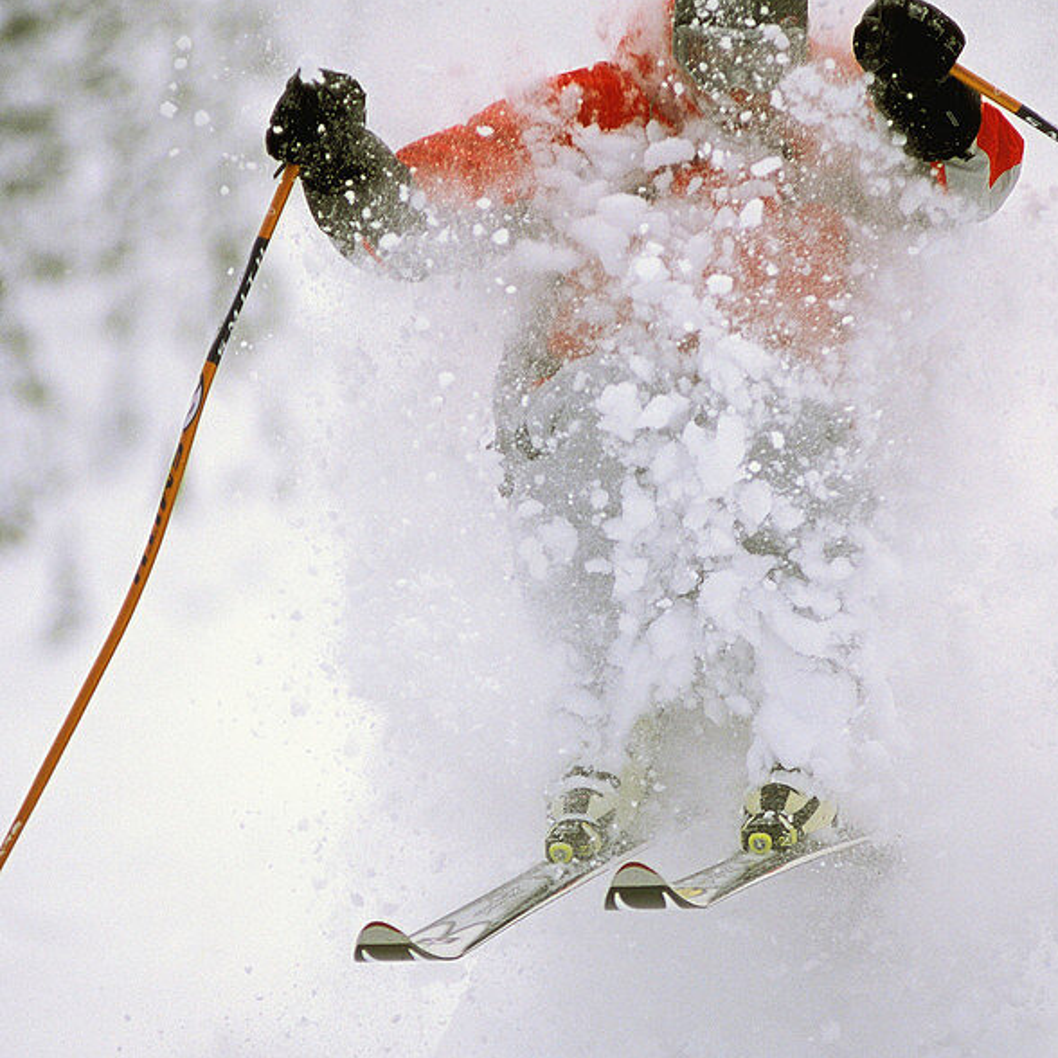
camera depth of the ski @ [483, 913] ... 2.3 meters
